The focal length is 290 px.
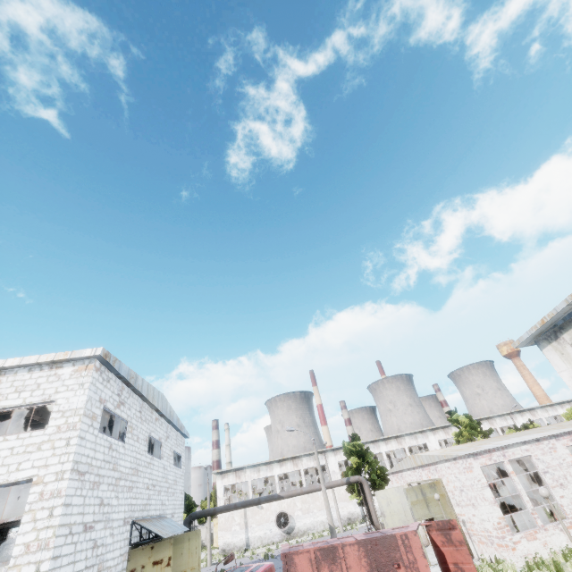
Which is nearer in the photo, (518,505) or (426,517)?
(426,517)

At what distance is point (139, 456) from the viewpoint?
1575 centimetres

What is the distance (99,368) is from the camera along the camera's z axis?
12359 mm

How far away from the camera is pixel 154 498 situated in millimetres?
17266

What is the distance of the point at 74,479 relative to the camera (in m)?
9.90

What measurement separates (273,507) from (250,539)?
4.62 m

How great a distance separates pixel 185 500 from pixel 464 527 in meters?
62.3

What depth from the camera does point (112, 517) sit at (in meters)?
12.1

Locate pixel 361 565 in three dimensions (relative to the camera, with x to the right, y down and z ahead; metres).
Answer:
(2.75, 10.19, 10.43)

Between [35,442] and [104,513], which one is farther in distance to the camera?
[104,513]

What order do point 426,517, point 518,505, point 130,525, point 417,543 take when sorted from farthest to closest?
point 518,505 > point 426,517 > point 130,525 > point 417,543

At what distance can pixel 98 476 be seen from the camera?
11.4 meters

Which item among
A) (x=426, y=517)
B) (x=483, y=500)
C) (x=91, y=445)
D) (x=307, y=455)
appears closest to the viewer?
(x=91, y=445)

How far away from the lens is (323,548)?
36.6 ft

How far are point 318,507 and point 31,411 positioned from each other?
42.2 meters

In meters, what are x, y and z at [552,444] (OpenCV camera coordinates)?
(16.86, 10.03, 18.08)

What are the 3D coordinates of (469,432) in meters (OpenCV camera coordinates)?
(21.55, 17.15, 33.56)

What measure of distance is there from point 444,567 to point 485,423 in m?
52.4

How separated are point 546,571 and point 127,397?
21070 millimetres

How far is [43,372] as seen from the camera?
11.6 meters

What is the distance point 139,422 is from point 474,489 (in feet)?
64.5

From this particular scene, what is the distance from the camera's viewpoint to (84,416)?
1087cm

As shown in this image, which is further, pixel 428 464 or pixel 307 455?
pixel 307 455
